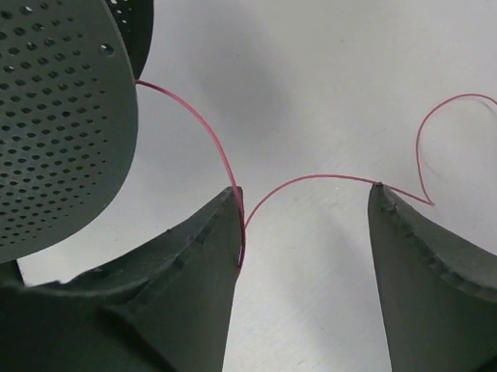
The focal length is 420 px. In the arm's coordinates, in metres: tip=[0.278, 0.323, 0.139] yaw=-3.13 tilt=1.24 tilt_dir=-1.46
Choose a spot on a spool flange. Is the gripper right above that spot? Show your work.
Spool flange: pixel (5, 84)
Where the gripper would land: (363, 236)
Error right in the image ≈ -0.059 m
Error up in the image ≈ 0.017 m
Image right, in the arm's axes = (cos(yaw), sin(yaw)) = (cos(-3.13), sin(-3.13)) = (-1.000, -0.012)
Image up, in the arm's axes = (-sin(yaw), cos(yaw)) = (0.012, -1.000)
Move = error right × image right + error up × image up = -0.059 × (-1.000, -0.012) + 0.017 × (0.012, -1.000) = (0.059, -0.016) m
Goal = tip + move = (0.278, 0.323) + (0.059, -0.016) = (0.337, 0.307) m
Distance to move = √(0.059² + (-0.016)²) = 0.061 m
Lined up (within 0.02 m)? 0.061 ≥ 0.02, so no
